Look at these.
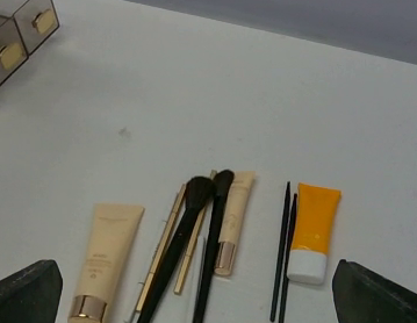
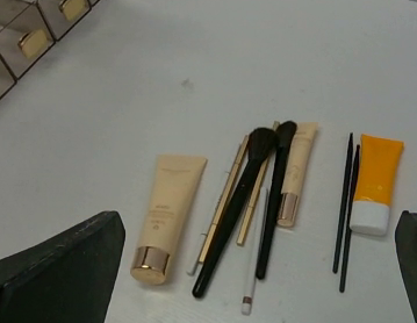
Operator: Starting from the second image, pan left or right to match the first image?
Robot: right
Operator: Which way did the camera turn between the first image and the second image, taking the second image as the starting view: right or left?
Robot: right
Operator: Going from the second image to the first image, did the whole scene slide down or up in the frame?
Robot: down
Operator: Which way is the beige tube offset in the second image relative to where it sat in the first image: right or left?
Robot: right
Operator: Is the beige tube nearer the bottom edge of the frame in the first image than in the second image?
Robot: yes
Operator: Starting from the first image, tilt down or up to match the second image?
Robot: down
